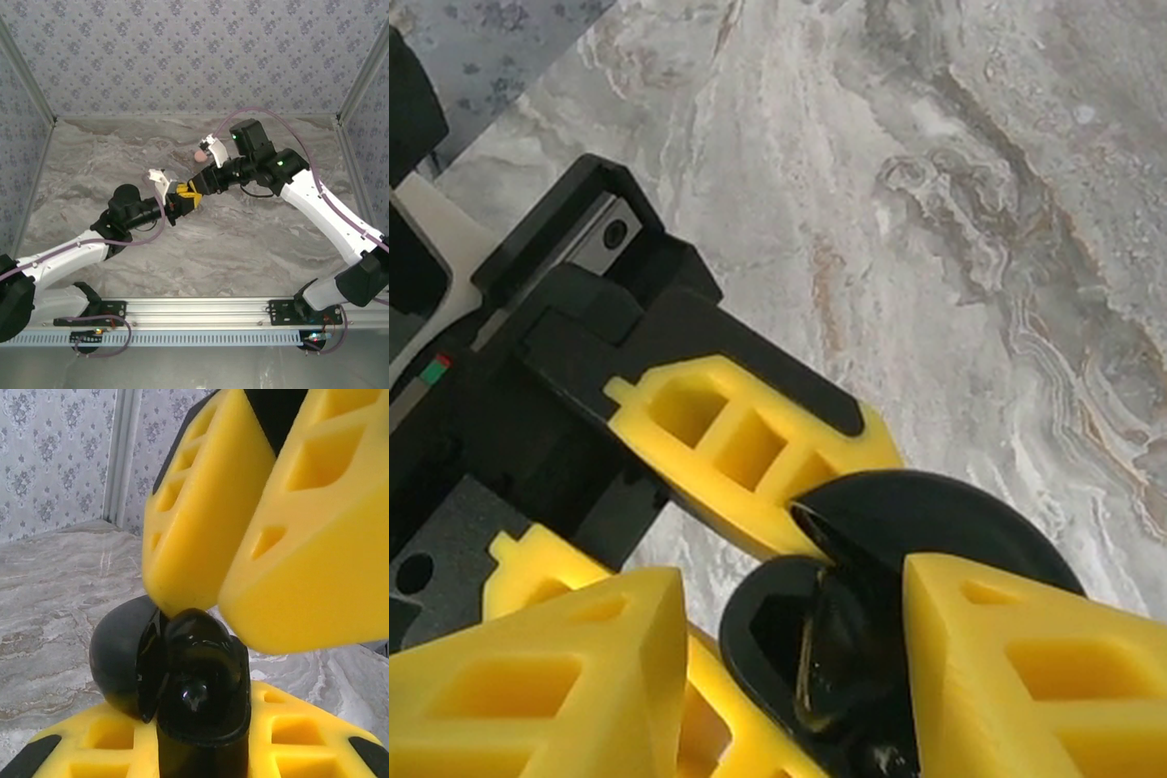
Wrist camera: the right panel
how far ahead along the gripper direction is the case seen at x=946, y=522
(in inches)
Approximately 0.3 in

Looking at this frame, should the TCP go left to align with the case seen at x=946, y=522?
No

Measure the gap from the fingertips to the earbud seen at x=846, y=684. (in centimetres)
Approximately 1.4 cm

